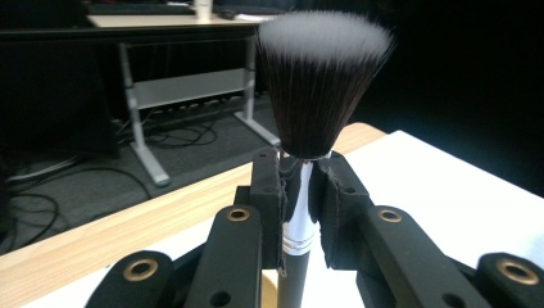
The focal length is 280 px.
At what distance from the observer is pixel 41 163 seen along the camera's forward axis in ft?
4.994

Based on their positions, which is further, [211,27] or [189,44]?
[189,44]

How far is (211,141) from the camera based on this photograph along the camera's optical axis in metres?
1.840

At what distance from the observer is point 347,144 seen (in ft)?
1.967

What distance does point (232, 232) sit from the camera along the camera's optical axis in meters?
0.064

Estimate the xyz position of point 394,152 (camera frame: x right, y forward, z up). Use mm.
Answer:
(242, 549, 4)

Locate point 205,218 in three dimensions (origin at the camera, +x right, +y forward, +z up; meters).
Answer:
(-0.091, 0.385, -0.089)

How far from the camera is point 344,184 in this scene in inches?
3.24

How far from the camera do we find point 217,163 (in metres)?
1.650

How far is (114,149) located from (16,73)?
1.618 feet

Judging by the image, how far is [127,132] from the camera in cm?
184.6

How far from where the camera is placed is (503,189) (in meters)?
0.476

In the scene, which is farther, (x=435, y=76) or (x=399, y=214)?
(x=435, y=76)

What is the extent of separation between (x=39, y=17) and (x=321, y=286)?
128.0 cm

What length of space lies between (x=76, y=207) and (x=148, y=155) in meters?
0.436

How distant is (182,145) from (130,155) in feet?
1.017

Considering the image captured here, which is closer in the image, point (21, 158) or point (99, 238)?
point (99, 238)

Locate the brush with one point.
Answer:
(323, 77)
